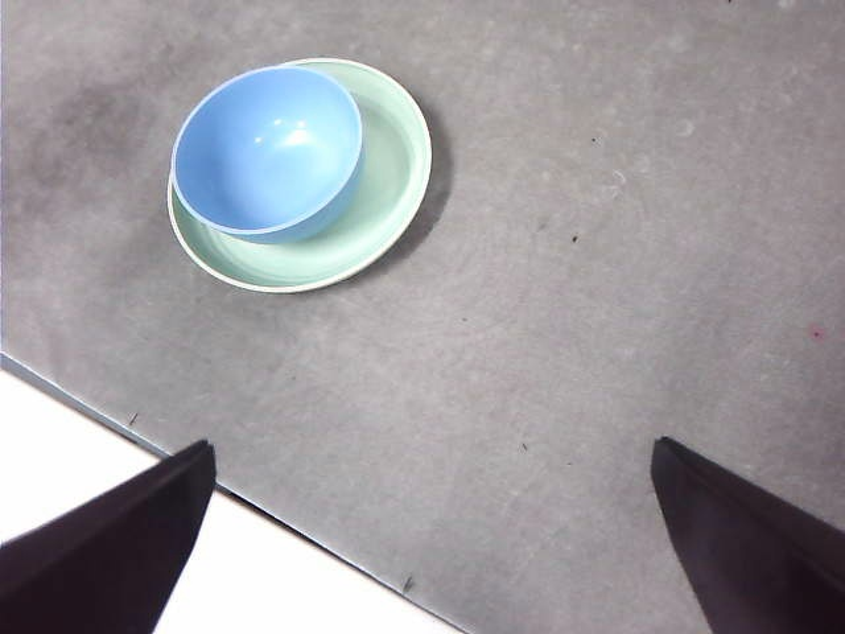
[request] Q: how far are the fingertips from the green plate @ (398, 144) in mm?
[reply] 360mm
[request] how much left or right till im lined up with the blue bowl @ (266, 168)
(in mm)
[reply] left 129mm
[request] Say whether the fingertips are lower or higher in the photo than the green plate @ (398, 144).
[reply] lower
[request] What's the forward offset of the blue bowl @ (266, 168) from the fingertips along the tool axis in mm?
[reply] 366mm
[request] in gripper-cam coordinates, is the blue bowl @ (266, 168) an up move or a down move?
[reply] up
